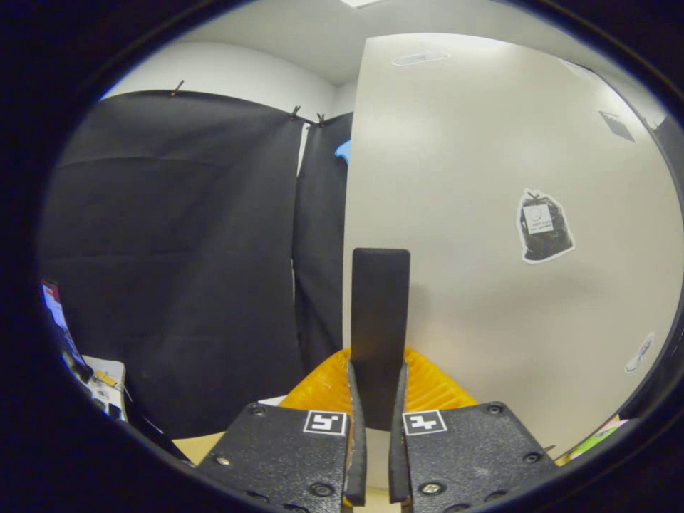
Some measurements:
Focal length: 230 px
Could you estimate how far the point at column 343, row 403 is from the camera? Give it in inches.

3.3 inches

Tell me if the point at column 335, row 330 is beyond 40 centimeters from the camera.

yep

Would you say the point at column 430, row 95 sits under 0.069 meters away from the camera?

nope

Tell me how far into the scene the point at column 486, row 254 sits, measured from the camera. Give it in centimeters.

14.1 centimeters

